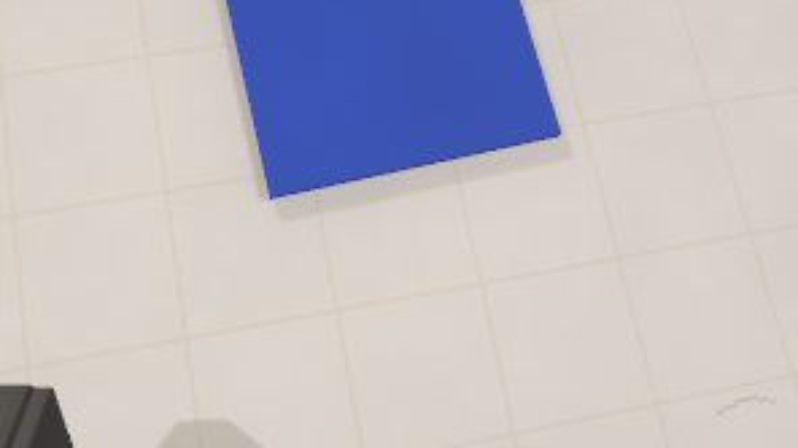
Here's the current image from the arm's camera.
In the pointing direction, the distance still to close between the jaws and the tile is 12.2 centimeters.
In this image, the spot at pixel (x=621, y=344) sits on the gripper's right.
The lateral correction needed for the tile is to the left.
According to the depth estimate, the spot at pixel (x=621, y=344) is 20.4 centimeters from the camera.
